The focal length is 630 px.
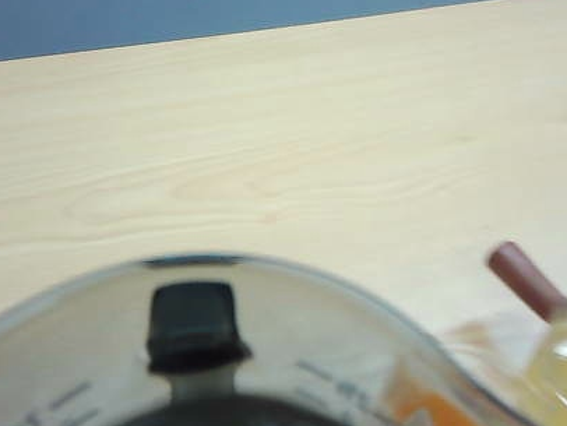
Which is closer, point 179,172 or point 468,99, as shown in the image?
point 179,172

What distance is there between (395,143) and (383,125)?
22 millimetres

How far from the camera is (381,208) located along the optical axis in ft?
1.33

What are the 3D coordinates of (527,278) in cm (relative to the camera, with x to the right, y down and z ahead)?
(11.9, 3.2, 31.0)

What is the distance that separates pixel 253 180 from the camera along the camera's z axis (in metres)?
0.42

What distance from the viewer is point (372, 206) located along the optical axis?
0.41 m

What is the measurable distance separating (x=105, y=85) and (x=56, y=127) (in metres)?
0.06

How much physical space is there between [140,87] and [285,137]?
0.13 meters

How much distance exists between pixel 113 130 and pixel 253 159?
105 mm

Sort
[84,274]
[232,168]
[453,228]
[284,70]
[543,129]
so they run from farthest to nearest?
[284,70] > [543,129] > [232,168] > [453,228] > [84,274]

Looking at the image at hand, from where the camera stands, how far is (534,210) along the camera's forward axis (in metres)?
0.41

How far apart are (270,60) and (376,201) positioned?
0.18 meters

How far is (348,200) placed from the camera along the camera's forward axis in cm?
41.1

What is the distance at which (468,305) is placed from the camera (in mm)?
353

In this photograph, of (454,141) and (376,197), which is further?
(454,141)

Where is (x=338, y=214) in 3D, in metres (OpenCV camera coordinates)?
(0.035, 0.001, 0.402)

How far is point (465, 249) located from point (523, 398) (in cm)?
10.5

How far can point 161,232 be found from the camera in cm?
38.5

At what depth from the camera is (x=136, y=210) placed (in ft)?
1.31

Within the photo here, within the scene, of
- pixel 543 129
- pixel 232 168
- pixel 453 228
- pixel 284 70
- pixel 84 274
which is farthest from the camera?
pixel 284 70

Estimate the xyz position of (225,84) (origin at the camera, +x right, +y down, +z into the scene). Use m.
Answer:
(-0.046, -0.102, 0.502)

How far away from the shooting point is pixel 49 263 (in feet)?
1.20

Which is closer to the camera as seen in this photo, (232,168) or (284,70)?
(232,168)
